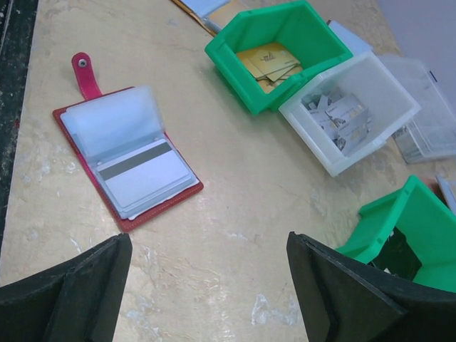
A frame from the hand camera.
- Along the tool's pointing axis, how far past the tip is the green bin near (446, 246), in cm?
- The green bin near (446, 246) is 12 cm ahead.
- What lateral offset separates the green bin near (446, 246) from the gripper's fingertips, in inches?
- For the green bin near (446, 246): 12 in right.
